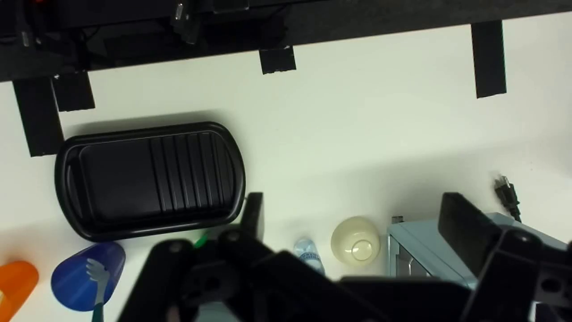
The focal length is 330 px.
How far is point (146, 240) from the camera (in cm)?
50.4
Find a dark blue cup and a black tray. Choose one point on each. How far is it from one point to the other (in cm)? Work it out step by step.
Dark blue cup: pixel (73, 283), depth ≈ 45.7 cm
Black tray: pixel (149, 179), depth ≈ 48.6 cm
Difference across the image ≈ 17.2 cm
Depth difference = 48.6 − 45.7 = 2.9 cm
Total distance = √(difference across the image² + depth difference²) = √(17.2² + 2.9²) = 17.4 cm
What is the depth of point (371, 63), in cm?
49.3
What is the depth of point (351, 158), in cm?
51.4
